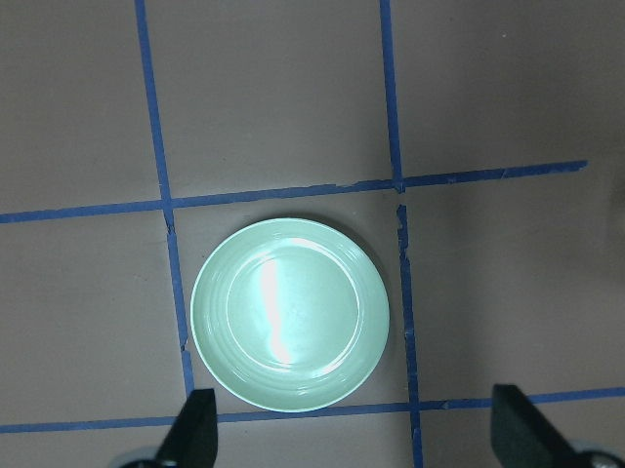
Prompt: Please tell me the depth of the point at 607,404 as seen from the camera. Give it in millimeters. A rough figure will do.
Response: approx. 476 millimeters

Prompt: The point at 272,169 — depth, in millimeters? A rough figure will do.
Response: approx. 464 millimeters

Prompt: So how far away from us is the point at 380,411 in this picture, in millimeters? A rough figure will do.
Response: approx. 489 millimeters

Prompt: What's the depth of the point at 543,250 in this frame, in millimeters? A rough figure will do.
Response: approx. 461 millimeters

